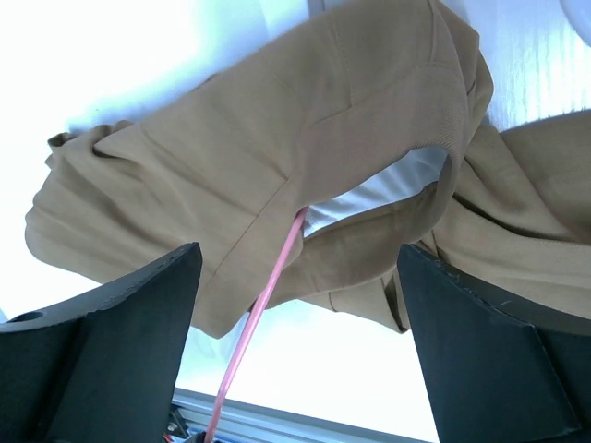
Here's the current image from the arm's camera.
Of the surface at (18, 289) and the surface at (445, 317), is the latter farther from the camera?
No
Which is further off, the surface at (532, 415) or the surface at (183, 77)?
The surface at (183, 77)
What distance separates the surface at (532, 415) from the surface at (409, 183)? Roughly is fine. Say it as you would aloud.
Six inches
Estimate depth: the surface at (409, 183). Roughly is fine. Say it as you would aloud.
Eight inches
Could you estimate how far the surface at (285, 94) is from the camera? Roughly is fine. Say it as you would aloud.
Eight inches
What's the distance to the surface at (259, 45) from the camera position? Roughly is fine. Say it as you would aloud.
Nine inches
